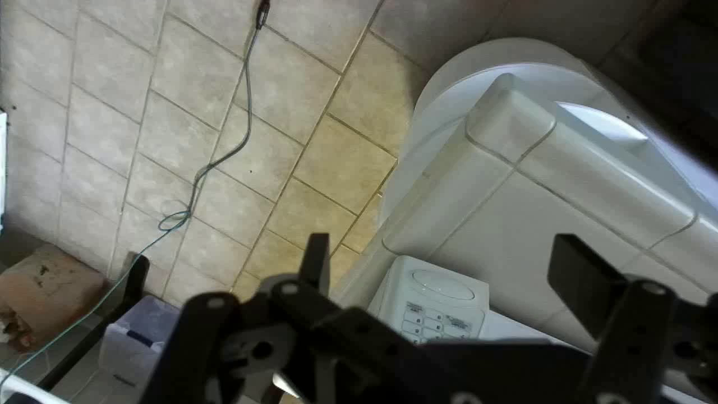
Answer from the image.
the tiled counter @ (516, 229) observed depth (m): 0.4
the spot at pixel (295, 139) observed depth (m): 1.5
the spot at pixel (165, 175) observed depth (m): 1.7
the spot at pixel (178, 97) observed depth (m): 1.5
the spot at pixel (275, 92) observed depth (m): 1.4
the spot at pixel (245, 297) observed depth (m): 2.0
